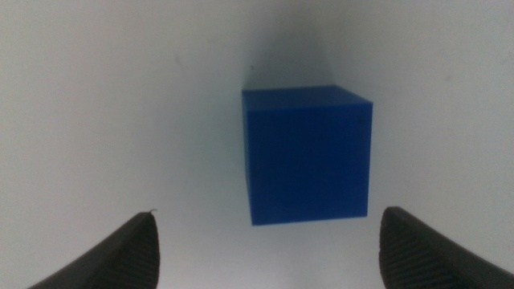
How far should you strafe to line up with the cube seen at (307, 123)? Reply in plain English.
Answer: The left-right offset of the cube seen at (307, 123) with respect to the end effector is 0.015 m to the right.
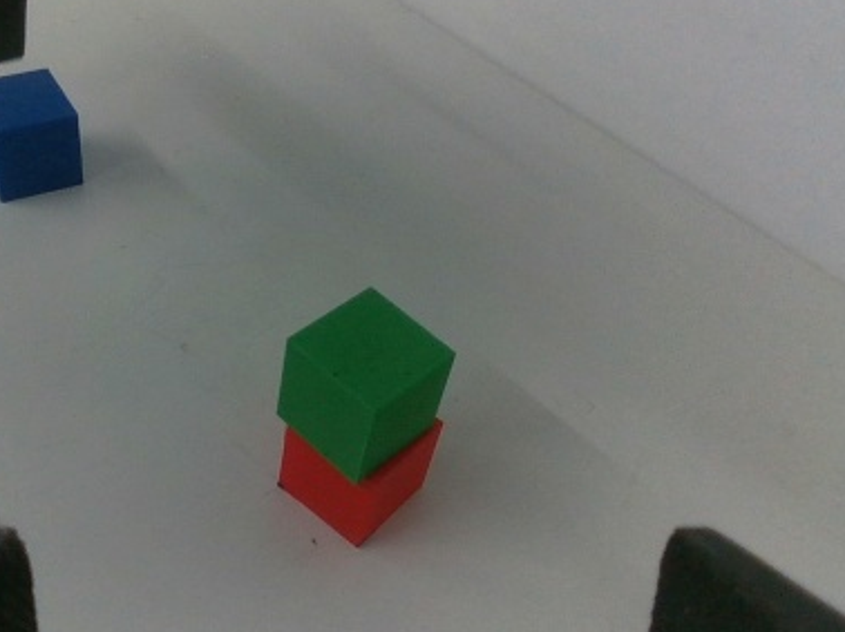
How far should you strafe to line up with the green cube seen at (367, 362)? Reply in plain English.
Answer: The left-right offset of the green cube seen at (367, 362) with respect to the end effector is 0.024 m to the right.
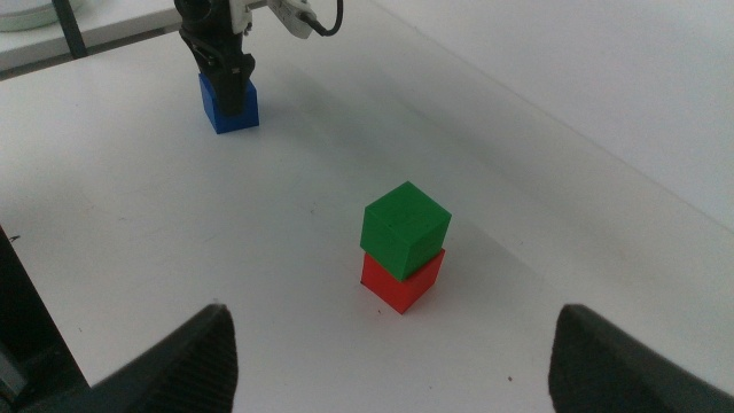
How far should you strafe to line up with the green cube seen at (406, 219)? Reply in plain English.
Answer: The left-right offset of the green cube seen at (406, 219) with respect to the end effector is 0.024 m to the right.
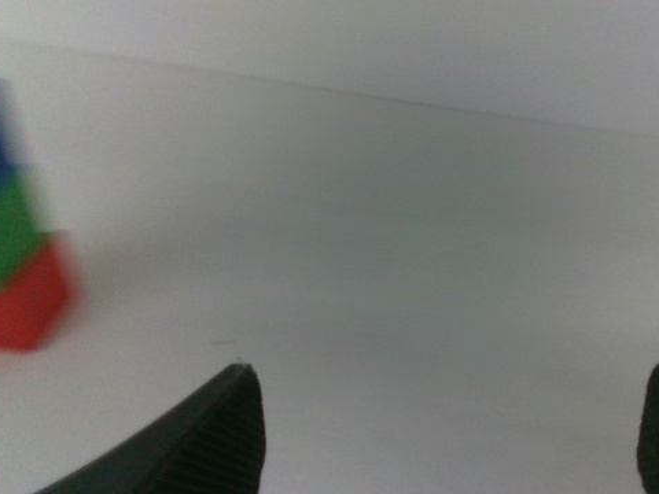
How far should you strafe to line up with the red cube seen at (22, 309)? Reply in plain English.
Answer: The left-right offset of the red cube seen at (22, 309) with respect to the end effector is 0.223 m to the left.
